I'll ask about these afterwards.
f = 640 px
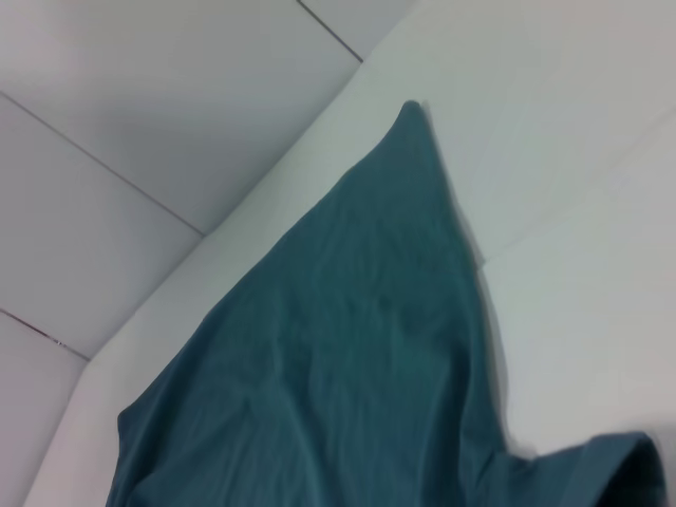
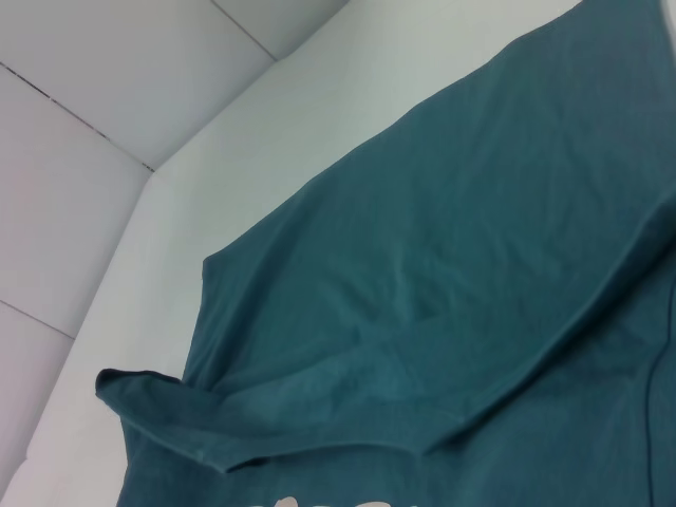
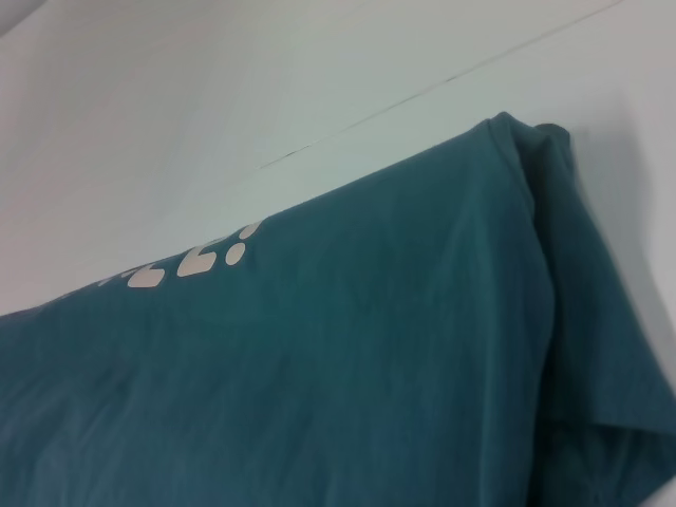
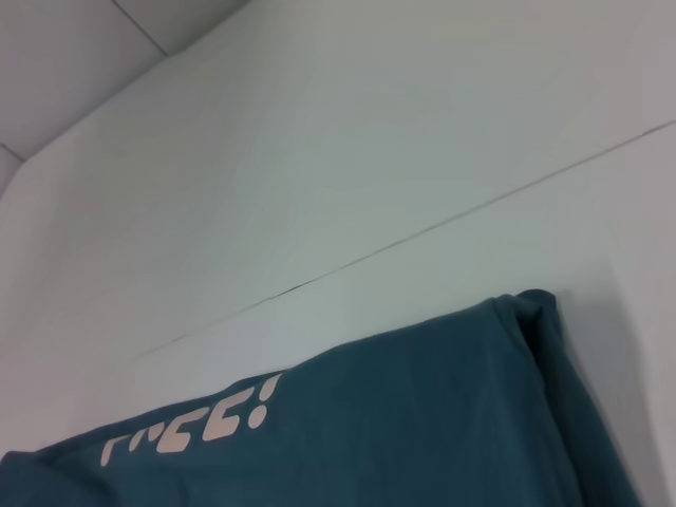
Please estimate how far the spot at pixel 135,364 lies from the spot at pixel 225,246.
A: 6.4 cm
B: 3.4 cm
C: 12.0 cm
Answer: C
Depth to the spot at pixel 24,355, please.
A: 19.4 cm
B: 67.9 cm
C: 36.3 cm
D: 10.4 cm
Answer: B
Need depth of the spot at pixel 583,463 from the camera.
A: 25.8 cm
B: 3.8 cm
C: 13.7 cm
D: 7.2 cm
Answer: A
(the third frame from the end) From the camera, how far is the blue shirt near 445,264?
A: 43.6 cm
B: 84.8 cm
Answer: A
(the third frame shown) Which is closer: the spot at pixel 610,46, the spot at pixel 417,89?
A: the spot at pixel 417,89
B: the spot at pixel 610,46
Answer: B
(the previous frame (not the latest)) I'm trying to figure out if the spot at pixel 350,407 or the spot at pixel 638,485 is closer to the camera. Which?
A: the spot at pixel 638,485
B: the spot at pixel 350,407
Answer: A
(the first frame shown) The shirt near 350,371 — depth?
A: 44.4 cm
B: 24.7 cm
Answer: A
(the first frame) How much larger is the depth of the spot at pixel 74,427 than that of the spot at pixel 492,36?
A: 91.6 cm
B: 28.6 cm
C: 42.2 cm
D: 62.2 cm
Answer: C
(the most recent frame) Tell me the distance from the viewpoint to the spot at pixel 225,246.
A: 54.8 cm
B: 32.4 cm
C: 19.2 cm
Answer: A
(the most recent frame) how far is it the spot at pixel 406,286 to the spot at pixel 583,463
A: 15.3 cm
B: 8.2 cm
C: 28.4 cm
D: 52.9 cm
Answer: A
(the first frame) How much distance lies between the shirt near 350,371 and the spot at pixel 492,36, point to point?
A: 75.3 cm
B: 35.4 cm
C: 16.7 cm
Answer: B
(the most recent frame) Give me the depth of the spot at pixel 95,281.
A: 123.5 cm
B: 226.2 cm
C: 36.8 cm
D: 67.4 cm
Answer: D
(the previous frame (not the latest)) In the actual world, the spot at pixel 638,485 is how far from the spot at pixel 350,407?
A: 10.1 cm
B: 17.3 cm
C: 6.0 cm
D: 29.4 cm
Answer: A
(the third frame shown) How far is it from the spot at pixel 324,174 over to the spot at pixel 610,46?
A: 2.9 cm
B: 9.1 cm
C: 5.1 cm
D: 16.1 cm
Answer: D
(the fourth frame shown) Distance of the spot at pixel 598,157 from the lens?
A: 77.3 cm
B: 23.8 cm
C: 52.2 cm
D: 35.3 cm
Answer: D
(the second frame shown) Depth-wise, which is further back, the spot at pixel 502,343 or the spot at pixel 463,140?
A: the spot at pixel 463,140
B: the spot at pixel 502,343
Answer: A
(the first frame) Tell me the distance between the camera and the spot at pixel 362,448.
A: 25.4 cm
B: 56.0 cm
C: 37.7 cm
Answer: C
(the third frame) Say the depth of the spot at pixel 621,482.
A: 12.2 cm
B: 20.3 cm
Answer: B
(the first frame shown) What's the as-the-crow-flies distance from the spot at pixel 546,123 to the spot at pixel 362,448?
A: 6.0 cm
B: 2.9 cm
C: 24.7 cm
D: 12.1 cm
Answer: C
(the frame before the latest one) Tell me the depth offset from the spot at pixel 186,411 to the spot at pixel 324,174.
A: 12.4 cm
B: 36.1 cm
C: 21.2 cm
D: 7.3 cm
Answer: D
